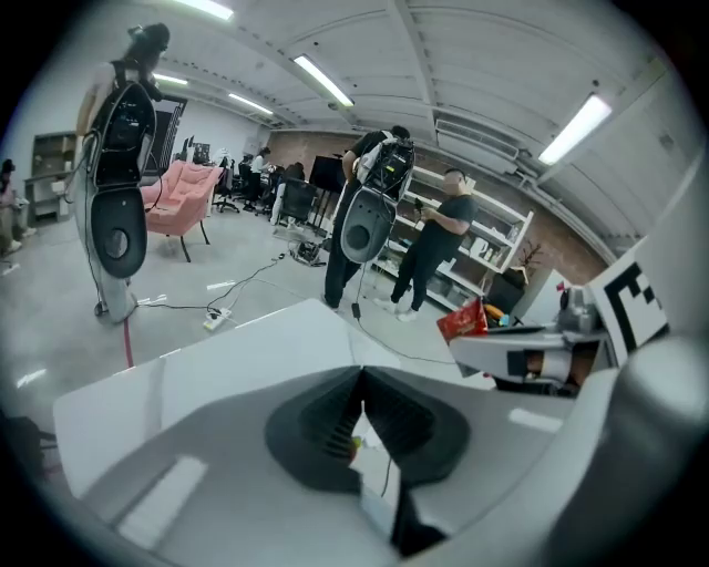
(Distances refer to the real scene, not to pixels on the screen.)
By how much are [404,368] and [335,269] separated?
94.7cm

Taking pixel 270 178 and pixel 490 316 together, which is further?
pixel 270 178

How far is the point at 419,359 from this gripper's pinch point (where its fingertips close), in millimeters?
1457

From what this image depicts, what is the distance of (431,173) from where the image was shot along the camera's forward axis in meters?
2.149

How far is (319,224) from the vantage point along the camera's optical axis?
373.9 cm

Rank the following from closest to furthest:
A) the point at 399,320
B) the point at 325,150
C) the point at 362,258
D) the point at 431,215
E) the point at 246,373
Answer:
the point at 246,373 → the point at 362,258 → the point at 431,215 → the point at 399,320 → the point at 325,150

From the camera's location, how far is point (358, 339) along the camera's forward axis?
66.3cm

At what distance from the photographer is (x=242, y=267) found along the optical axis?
144.9cm

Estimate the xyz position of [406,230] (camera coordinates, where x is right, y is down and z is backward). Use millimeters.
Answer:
(871, -988, -3021)

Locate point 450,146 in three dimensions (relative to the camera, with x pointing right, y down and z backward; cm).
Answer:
(156.2, -236.4, -220.0)

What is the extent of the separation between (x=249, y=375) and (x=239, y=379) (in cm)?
2.8

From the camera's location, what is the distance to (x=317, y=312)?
2.296 feet

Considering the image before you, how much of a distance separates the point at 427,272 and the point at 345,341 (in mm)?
1207

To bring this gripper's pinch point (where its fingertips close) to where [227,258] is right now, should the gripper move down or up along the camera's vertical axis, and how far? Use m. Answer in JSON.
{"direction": "up", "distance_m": 0.307}

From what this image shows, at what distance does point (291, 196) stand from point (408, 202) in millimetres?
2067

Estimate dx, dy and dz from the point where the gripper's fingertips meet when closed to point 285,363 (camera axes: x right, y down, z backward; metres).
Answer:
(-0.229, 0.186, -0.333)

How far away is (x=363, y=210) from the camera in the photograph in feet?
3.345

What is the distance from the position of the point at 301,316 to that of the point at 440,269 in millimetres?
2461

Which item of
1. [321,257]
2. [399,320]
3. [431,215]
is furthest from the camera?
[321,257]

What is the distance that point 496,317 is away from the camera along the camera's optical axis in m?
1.810

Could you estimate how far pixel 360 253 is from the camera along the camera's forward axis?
1104 mm

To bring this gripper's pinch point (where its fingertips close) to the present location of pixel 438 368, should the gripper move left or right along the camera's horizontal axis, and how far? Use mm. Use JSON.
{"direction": "right", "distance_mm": 683}

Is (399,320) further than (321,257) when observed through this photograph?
No

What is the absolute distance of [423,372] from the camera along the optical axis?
3.965 feet

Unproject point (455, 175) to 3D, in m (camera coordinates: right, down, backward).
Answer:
(0.890, -1.001, -1.269)

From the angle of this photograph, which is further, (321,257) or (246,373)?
(321,257)

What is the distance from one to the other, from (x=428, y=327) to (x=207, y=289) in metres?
2.214
